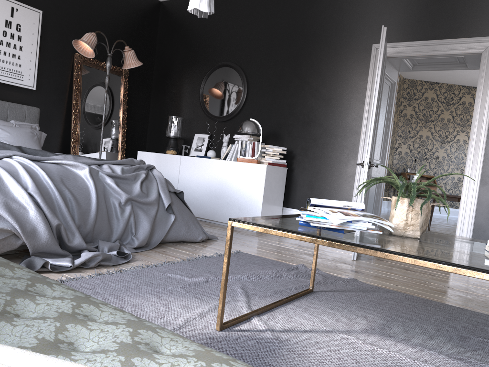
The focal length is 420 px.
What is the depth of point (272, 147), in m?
5.768
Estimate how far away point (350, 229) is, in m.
2.036
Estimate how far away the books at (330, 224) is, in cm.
205.7
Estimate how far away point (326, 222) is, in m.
2.043
